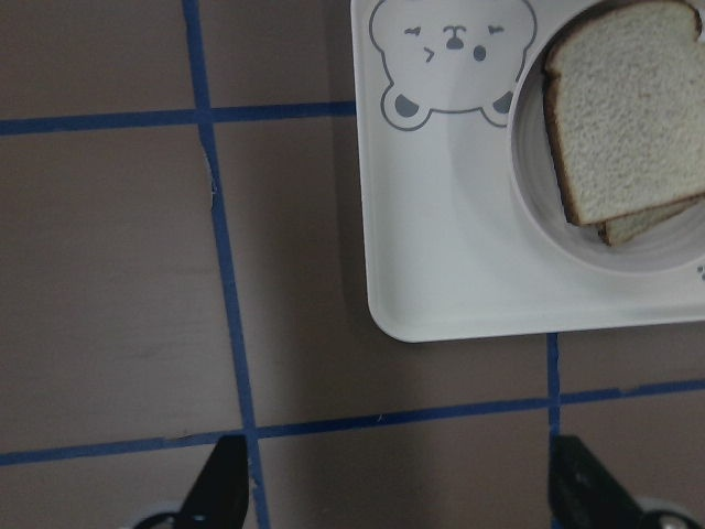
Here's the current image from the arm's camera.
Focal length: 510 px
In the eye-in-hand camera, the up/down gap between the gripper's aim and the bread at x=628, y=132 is thirteen centimetres up.
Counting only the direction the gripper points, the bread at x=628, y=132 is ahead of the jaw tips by twenty-one centimetres.
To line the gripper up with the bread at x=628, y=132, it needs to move eighteen centimetres to the right.
